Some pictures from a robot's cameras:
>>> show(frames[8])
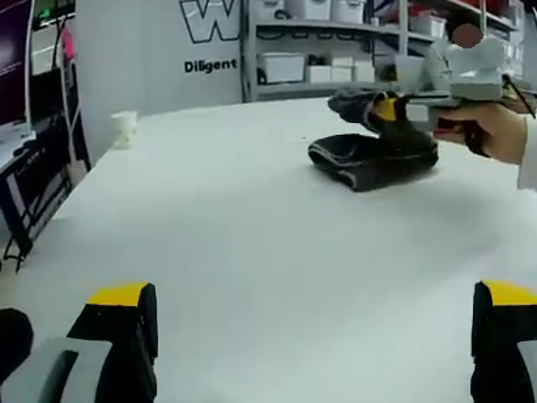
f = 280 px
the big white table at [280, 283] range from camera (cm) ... 23.3
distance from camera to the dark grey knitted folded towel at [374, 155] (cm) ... 38.4
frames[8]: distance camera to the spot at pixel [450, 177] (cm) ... 37.9
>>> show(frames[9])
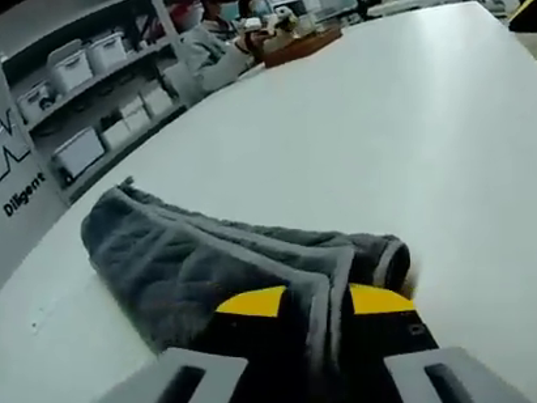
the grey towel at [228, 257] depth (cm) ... 16.2
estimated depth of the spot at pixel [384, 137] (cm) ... 26.8
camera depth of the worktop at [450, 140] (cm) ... 21.1
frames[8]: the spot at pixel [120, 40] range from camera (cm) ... 198.8
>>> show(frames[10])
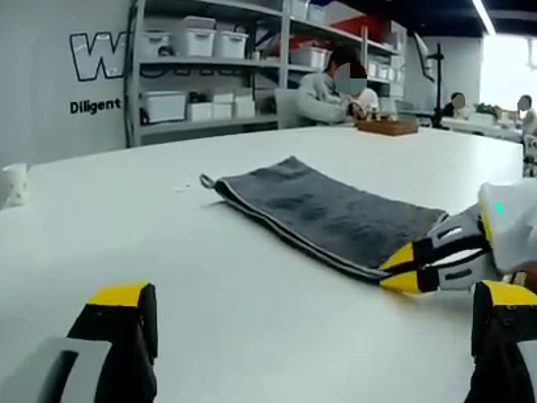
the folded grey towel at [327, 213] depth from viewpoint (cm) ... 42.5
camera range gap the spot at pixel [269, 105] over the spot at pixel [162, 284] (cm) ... 297.7
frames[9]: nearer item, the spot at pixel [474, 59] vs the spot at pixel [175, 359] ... spot at pixel [175, 359]
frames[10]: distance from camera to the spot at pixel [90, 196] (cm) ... 52.7
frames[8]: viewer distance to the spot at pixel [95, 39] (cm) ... 186.7
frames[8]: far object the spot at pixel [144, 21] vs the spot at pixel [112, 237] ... spot at pixel [144, 21]
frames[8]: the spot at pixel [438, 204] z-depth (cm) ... 31.1
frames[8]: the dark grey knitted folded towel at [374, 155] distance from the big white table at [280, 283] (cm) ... 25.2
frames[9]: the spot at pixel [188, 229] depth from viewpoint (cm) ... 19.9
